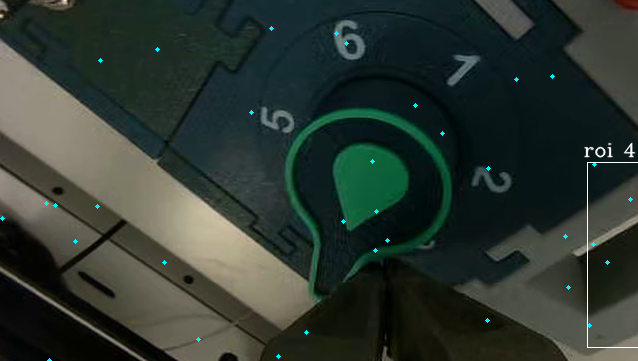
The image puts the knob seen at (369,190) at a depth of 0.116 m.
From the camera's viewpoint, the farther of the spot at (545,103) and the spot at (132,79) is the spot at (132,79).
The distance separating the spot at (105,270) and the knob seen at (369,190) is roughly 0.437 m.
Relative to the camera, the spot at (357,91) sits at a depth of 0.120 m.
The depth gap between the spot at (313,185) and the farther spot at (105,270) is 0.363 m.
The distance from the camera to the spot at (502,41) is 0.111 m.
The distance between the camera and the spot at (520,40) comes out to 0.109 m.
